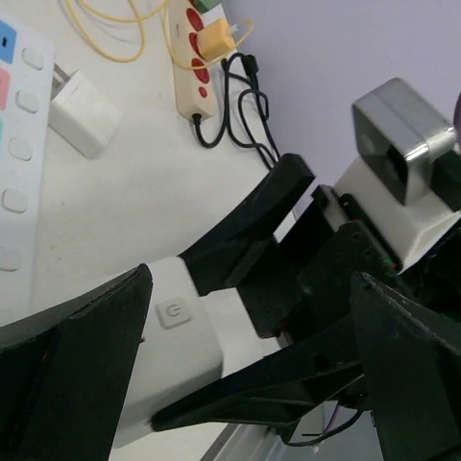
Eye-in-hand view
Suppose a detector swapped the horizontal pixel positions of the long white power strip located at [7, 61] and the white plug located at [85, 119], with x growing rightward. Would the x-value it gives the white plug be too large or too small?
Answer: Too small
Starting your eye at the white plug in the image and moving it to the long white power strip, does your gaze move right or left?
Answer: Left
